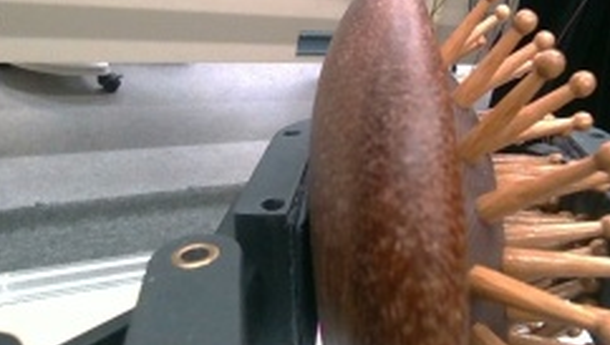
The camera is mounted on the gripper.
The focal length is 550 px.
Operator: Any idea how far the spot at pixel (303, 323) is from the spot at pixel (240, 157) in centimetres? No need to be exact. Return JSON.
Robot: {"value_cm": 158}
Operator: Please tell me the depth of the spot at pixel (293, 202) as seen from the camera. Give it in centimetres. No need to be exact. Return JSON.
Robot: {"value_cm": 9}
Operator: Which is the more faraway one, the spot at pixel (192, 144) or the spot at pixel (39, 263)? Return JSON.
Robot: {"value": "spot at pixel (192, 144)"}
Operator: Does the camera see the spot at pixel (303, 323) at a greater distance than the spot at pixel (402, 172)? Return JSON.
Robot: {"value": true}
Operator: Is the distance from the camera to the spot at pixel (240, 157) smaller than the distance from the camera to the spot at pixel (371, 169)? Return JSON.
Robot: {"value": false}
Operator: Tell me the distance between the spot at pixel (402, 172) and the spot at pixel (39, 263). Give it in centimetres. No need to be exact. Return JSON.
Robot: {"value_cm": 132}
